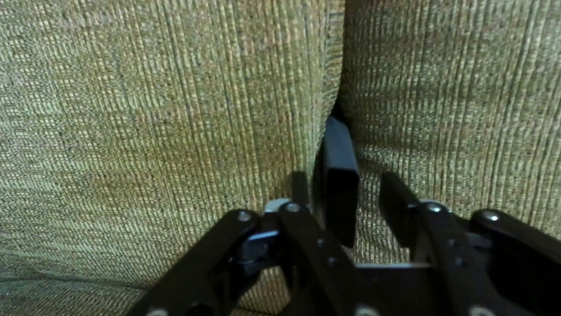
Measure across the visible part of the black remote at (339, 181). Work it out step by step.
Real span: about 1.8 cm
Opposite edges: (322, 181), (359, 182)
Span in pixels = sqrt((359 - 322)^2 + (182 - 181)^2) = 37 px
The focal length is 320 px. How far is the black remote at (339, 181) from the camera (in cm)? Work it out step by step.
Distance from the camera = focal length * real span / span in pixels = 320 * 1.8 / 37 = 15.6 cm
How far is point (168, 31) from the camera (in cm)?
15.0
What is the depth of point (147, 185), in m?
0.185
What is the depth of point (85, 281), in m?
0.238
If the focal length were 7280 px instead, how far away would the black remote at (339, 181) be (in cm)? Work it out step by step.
Distance from the camera = focal length * real span / span in pixels = 7280 * 1.8 / 37 = 354.2 cm
